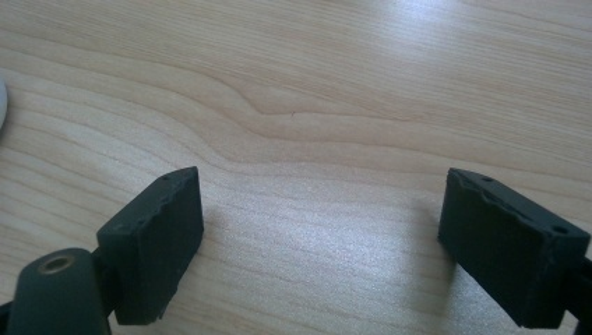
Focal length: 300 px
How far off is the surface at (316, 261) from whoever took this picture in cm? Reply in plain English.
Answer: Looking through the camera, the surface at (316, 261) is about 10 centimetres away.
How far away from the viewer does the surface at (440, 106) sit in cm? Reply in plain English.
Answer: Relative to the camera, the surface at (440, 106) sits at a depth of 13 centimetres.
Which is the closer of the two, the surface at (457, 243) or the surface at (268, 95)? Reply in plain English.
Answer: Of the surface at (457, 243) and the surface at (268, 95), the one in front from the camera's view is the surface at (457, 243).
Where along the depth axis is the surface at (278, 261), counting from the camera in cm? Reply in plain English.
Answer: The surface at (278, 261) appears at a camera distance of 10 centimetres.
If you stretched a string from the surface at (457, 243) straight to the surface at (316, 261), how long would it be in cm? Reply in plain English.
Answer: The vector from the surface at (457, 243) to the surface at (316, 261) has a length of 4 centimetres.
